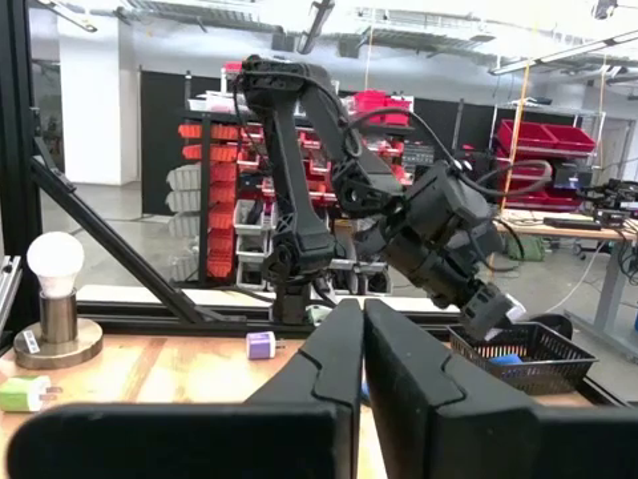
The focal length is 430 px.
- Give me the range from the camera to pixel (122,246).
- 0.57 m.
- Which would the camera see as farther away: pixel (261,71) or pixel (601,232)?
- Pixel (601,232).
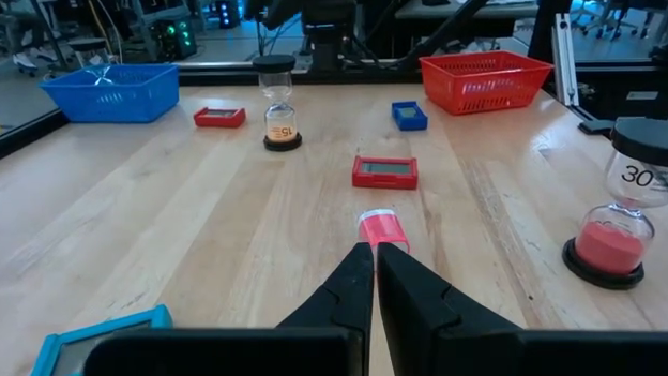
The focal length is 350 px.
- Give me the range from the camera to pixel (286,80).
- 0.38 m.
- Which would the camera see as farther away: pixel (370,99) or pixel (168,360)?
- Pixel (370,99).
